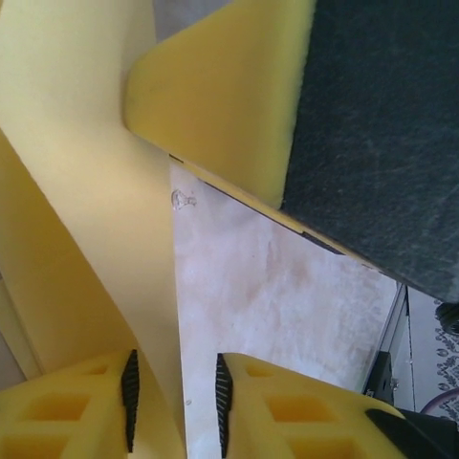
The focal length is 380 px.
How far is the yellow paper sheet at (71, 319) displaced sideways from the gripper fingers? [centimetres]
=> Left 2.4 cm.
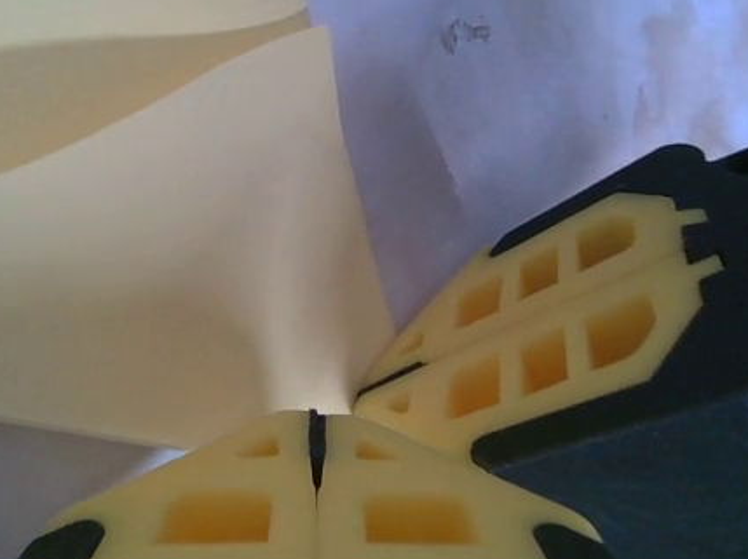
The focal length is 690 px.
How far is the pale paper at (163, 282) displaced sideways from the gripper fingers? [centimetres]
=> Left 2.3 cm.
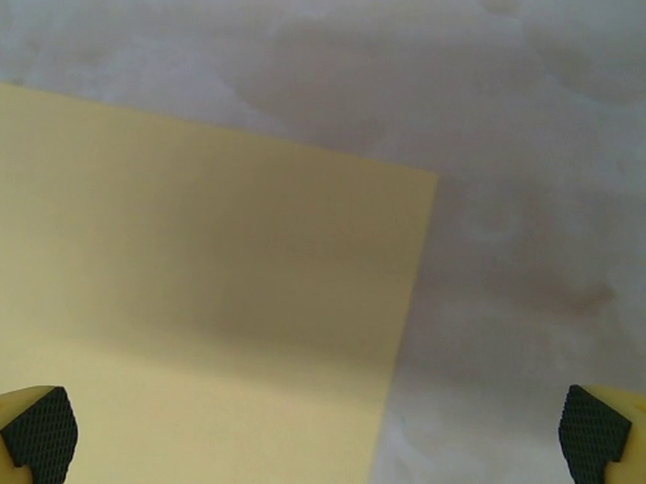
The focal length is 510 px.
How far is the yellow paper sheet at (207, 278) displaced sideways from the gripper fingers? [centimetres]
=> Left 2.8 cm.
